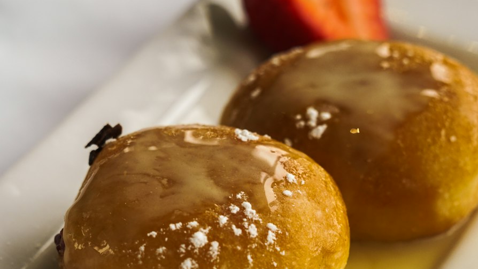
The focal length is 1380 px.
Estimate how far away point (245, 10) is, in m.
0.38
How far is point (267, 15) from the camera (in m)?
0.38
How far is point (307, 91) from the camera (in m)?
0.32
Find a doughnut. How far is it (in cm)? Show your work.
Position in the image: (203, 242)
Edges: (61, 244), (347, 239)
Span in pixels = sqrt((347 - 61)^2 + (244 - 239)^2) = 286 px
Actual span ≈ 5.9 cm
Depth = focal length * actual span / span in pixels = 1380 * 5.9 / 286 = 28.5 cm
